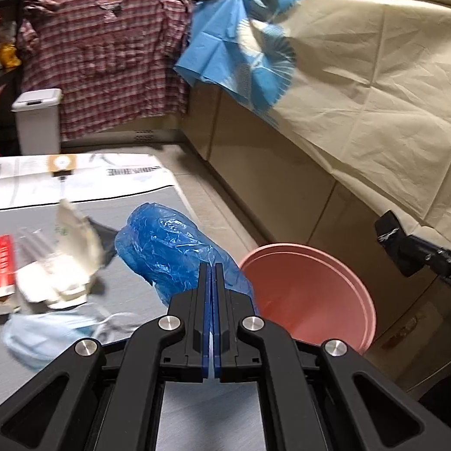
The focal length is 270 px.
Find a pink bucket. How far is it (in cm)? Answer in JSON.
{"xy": [306, 292], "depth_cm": 49.4}
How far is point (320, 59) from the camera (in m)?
0.46
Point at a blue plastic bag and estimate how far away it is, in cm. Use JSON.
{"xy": [159, 243], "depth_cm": 14.4}
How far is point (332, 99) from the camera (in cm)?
46.0
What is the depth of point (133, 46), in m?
1.01
